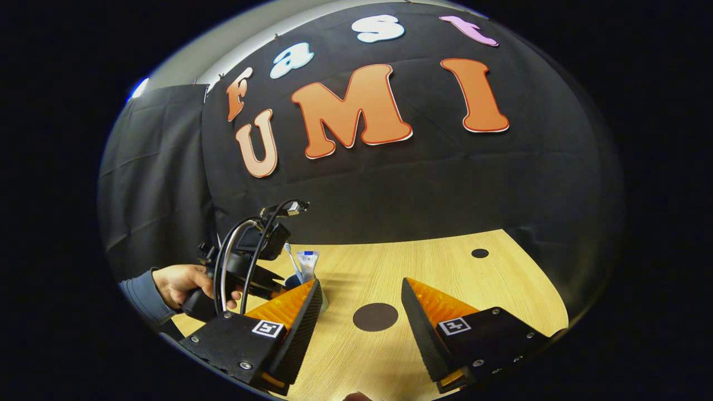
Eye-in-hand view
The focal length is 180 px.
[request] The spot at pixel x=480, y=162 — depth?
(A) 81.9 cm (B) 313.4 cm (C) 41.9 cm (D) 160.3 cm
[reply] (C) 41.9 cm
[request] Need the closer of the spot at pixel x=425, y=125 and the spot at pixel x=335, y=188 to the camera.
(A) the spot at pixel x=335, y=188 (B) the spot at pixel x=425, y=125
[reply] (B) the spot at pixel x=425, y=125
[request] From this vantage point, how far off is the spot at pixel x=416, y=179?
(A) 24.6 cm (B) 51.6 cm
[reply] (B) 51.6 cm
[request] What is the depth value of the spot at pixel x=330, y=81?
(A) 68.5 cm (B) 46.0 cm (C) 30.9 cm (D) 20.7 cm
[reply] (B) 46.0 cm
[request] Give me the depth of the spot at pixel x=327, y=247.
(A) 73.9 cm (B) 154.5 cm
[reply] (A) 73.9 cm
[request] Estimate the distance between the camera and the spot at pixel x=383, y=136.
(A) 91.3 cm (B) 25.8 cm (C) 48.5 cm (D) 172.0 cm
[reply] (C) 48.5 cm
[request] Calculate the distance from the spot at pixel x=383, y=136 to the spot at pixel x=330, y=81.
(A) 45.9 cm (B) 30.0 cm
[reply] (B) 30.0 cm
